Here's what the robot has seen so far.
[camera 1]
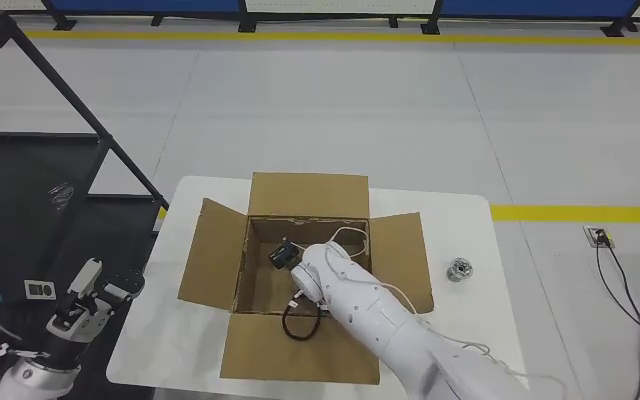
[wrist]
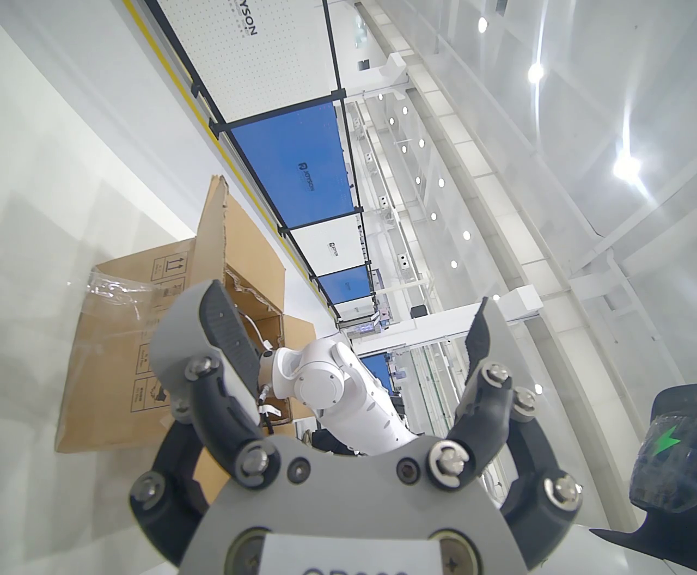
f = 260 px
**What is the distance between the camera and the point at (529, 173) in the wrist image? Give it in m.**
4.65 m

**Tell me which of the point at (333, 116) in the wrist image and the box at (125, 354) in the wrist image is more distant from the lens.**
the point at (333, 116) in the wrist image

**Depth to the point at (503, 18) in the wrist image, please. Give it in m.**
4.12 m

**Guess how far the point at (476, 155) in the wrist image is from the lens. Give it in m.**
5.51 m

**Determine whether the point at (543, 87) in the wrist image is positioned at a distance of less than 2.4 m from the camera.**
nope

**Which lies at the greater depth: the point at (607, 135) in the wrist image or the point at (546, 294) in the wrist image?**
the point at (546, 294) in the wrist image

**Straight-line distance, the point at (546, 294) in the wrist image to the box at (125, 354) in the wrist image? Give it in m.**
5.59 m

